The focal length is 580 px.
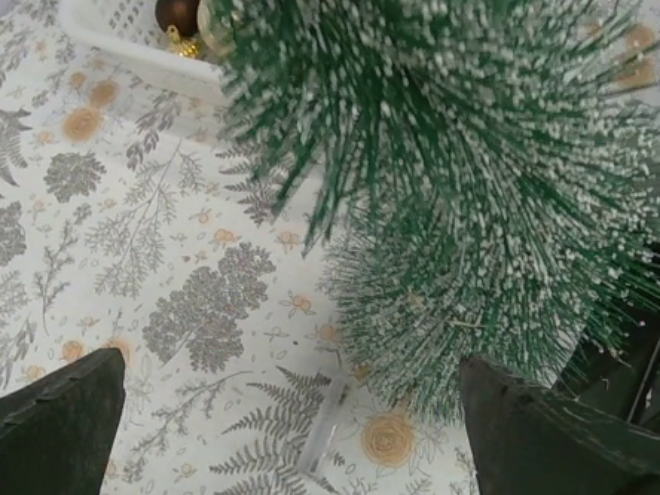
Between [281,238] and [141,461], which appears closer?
[141,461]

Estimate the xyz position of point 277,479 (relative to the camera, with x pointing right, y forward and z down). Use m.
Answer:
(-0.041, 0.433, 0.179)

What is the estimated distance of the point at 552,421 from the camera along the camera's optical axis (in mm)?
98

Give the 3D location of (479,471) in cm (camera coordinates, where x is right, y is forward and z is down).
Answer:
(3.4, 13.2, 5.2)

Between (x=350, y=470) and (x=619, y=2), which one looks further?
(x=619, y=2)

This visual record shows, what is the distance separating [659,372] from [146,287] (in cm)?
42.3

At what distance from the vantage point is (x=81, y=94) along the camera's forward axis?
598 mm

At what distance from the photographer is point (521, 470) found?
0.109 m

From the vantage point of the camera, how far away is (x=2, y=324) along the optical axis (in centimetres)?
49.9

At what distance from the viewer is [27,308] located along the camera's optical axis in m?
0.504

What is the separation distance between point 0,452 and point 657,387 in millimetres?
477

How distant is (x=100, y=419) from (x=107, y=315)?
39.7 centimetres

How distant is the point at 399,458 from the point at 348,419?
0.157ft

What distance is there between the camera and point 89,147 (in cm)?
57.0

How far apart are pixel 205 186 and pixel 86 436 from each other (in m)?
0.441

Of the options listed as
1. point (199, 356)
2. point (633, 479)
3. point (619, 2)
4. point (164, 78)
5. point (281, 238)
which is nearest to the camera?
point (633, 479)

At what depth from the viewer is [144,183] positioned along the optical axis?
54.9 centimetres

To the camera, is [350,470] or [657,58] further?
[657,58]

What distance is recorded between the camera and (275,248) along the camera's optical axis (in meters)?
0.512

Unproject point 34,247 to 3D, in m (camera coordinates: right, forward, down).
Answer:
(-0.278, 0.529, 0.000)

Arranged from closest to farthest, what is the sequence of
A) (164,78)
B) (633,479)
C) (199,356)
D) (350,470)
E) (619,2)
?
1. (633,479)
2. (350,470)
3. (199,356)
4. (164,78)
5. (619,2)

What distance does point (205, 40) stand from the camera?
55.7 centimetres

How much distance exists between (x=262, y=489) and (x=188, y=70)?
0.334 meters
